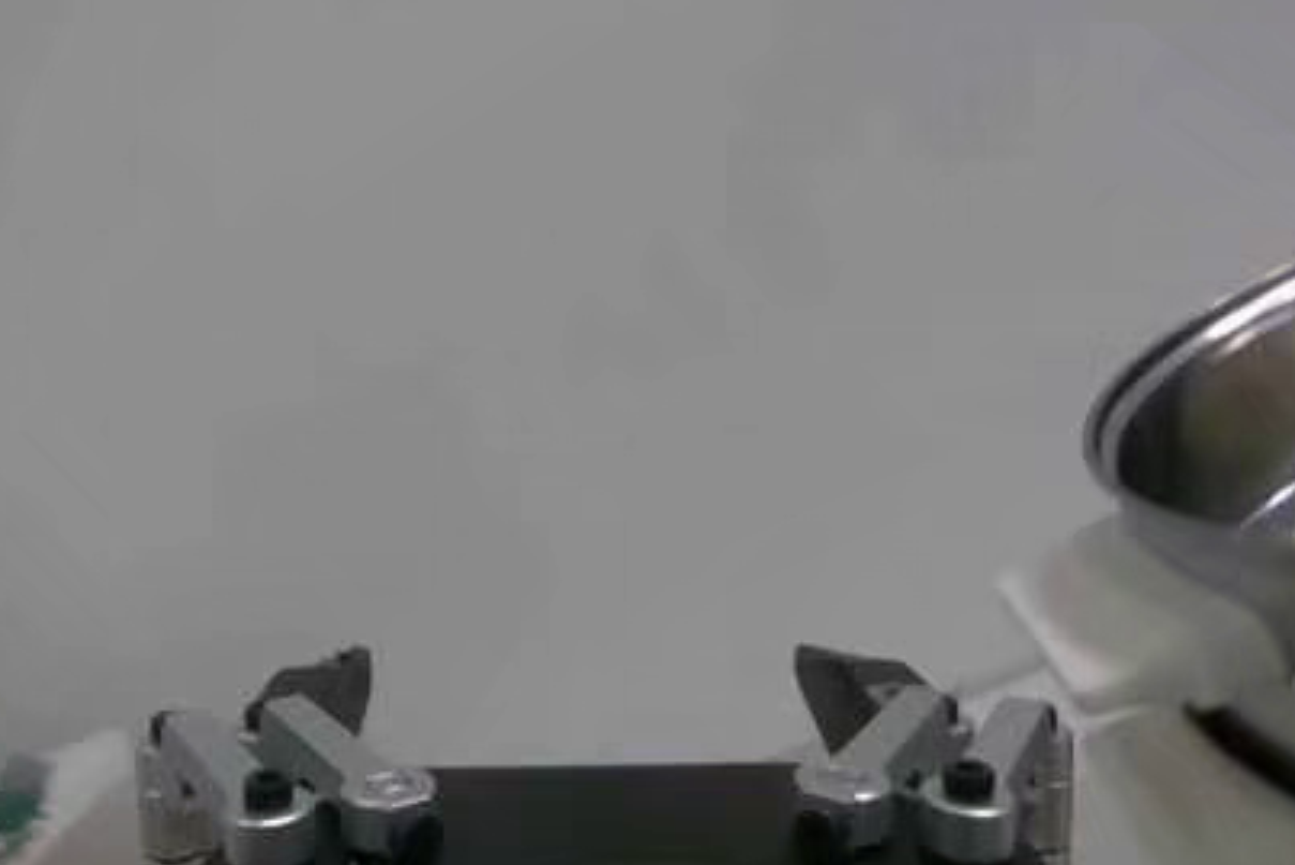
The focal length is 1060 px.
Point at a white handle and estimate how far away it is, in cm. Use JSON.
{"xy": [1145, 641], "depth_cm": 25.3}
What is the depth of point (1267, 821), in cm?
25.9
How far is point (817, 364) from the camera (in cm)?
61.1
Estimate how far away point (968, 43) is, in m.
0.569
